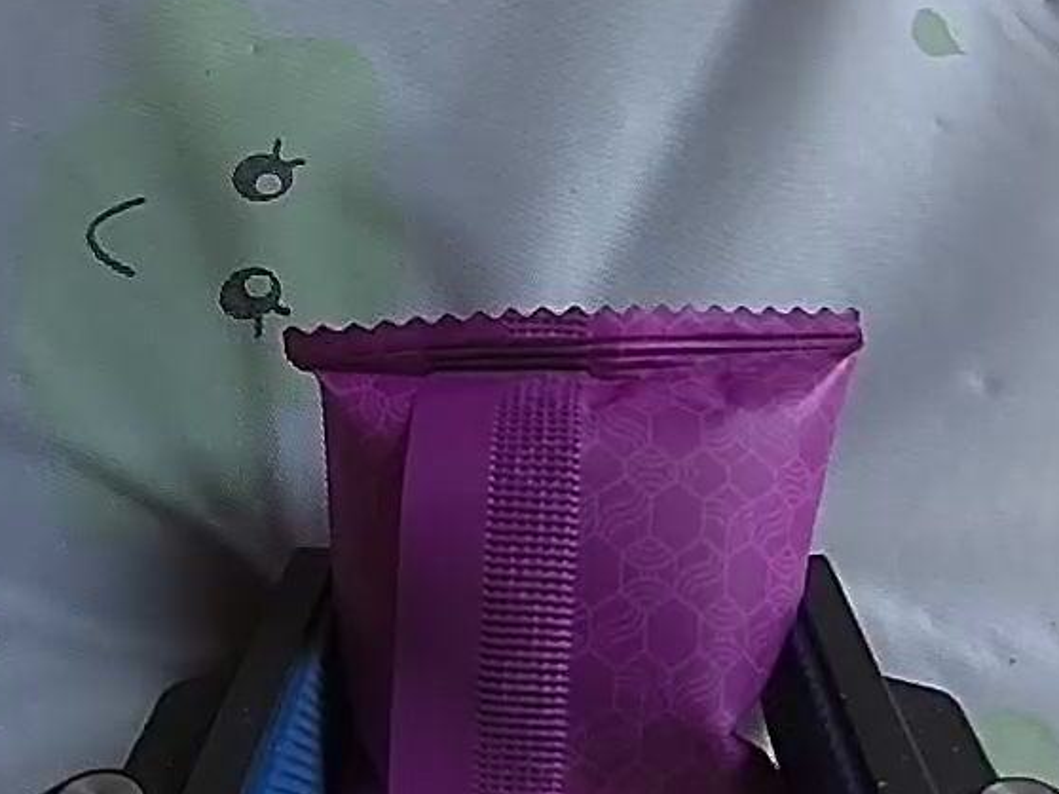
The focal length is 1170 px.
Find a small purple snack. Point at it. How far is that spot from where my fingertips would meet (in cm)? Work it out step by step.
Where the fingertips would meet: pixel (567, 595), depth ~ 12.9 cm
Small purple snack: pixel (568, 502), depth ~ 9.7 cm
Forward = object depth - fingertip depth = 9.7 - 12.9 = -3.2 cm
Right of the fingertips ~ 0.0 cm
Down from the fingertips ~ -1.7 cm
Distance = sqrt(forward**2 + right**2 + down**2) = sqrt((-3.2)**2 + 0.0**2 + (-1.7)**2) = 3.6 cm
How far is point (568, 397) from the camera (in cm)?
10.0
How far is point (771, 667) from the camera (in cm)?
9.9
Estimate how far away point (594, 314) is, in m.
0.103
